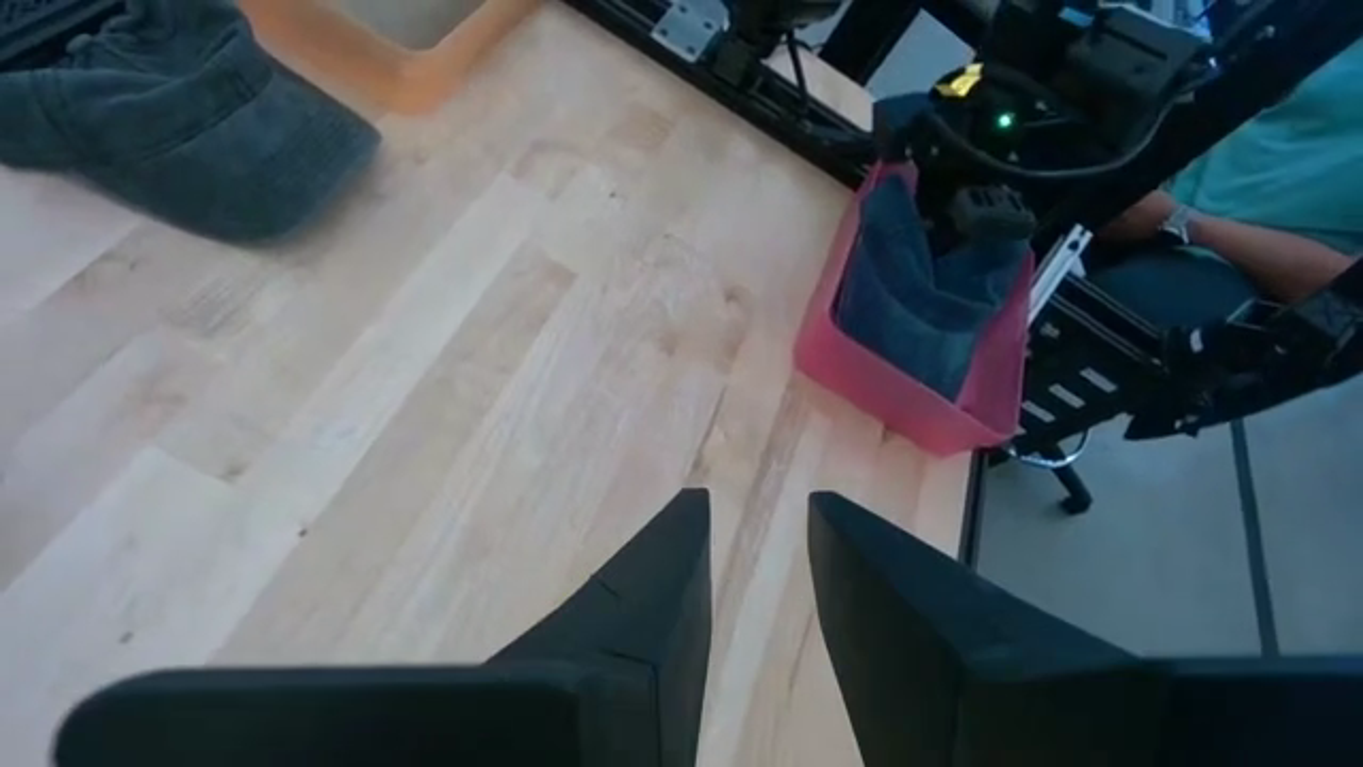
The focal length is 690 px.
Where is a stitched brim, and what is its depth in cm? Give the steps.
Pixel: (252, 177)
Edges: (158, 216), (354, 114)
Size in the image = sqrt((354 - 158)^2 + (216 - 114)^2) = 221 px
Actual size: about 13.8 cm
Depth = focal length * actual size / size in the image = 690 * 13.8 / 221 = 43.1 cm
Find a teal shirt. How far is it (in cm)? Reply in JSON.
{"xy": [1274, 180], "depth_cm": 110.9}
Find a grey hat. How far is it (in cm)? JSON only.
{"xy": [167, 113], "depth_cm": 40.3}
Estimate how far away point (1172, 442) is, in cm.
226.0
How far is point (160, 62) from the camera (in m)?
0.444
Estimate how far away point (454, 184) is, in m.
0.521
